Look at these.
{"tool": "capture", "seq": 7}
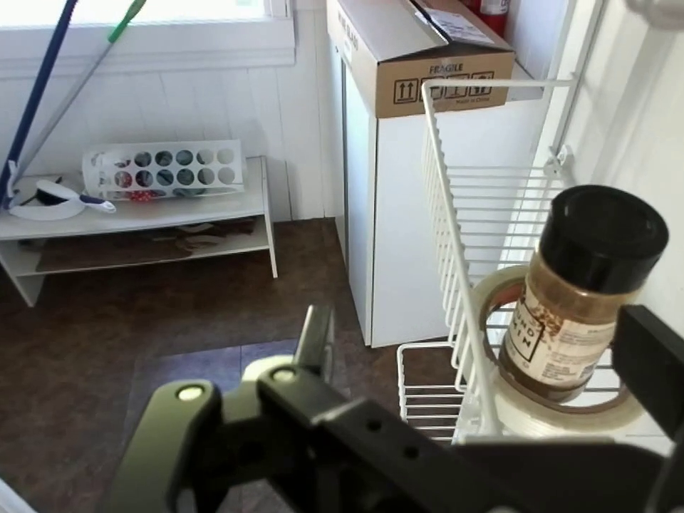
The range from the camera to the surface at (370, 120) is 101cm.
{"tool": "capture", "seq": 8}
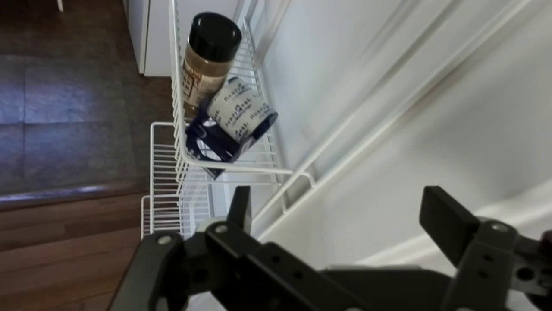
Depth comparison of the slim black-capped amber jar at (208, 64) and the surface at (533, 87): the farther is the slim black-capped amber jar at (208, 64).
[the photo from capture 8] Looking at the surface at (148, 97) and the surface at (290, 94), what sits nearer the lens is the surface at (290, 94).
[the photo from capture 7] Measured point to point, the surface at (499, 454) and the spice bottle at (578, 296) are 12cm apart.
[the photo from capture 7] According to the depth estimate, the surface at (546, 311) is 20cm from the camera.
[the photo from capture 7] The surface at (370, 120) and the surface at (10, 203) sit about 111cm from each other.
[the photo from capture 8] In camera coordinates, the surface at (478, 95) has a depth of 18cm.
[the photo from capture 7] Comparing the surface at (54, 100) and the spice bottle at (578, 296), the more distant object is the surface at (54, 100).
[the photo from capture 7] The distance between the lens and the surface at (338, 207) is 171cm.
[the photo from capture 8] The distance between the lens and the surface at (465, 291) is 8cm.
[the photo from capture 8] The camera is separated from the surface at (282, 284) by 8cm.
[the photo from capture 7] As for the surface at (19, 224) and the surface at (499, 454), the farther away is the surface at (19, 224).
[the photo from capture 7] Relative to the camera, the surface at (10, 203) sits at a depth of 152cm.
